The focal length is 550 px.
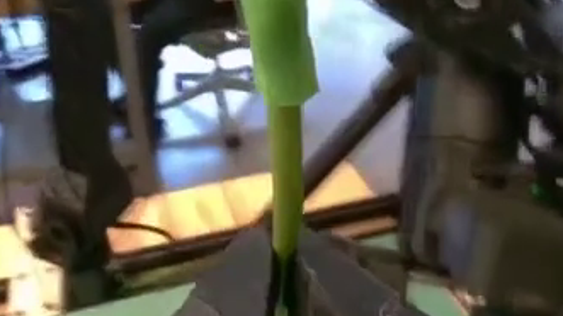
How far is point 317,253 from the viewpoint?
0.299 ft

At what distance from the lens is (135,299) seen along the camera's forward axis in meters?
0.54

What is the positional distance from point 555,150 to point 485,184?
0.04 meters

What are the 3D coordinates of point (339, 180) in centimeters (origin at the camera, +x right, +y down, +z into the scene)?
(7.0, 2.9, 69.9)

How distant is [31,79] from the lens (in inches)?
97.88

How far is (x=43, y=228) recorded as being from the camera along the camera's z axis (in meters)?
0.49

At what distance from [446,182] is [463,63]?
6.2cm

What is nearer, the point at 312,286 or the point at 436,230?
the point at 312,286

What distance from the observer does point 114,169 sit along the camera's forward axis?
48.9cm

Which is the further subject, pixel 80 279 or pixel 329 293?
pixel 80 279

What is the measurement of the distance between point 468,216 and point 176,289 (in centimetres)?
35.8

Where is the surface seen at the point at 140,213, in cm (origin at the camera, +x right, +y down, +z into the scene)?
(-17.0, 6.6, 64.8)

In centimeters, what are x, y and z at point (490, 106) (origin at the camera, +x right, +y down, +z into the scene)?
(10.4, -2.6, 28.7)

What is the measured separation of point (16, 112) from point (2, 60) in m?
0.27

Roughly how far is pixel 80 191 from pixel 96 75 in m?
0.11

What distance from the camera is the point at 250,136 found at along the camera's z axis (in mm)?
2288

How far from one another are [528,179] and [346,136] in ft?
0.88

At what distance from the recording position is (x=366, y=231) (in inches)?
24.74

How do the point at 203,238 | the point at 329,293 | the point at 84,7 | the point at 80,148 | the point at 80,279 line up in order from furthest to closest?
1. the point at 203,238
2. the point at 80,279
3. the point at 80,148
4. the point at 84,7
5. the point at 329,293

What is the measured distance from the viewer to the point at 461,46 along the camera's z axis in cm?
28.3

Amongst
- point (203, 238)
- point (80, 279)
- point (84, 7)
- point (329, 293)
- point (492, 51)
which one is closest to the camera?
point (329, 293)

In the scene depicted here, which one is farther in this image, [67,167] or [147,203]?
[147,203]

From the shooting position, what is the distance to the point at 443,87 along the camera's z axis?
299 mm
